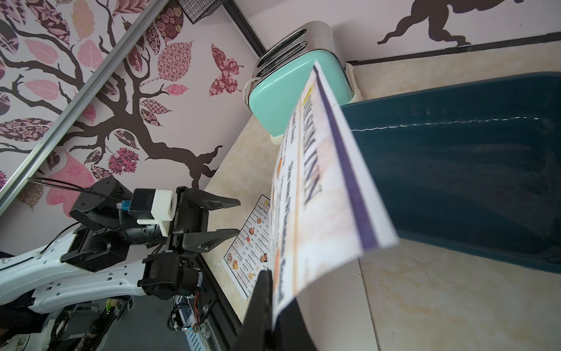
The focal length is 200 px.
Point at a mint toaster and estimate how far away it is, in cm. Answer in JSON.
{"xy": [283, 68], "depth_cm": 44.8}
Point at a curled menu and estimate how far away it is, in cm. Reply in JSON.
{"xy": [330, 222], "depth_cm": 5.7}
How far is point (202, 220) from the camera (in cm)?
34.4
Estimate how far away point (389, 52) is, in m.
0.554
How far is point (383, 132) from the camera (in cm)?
43.6
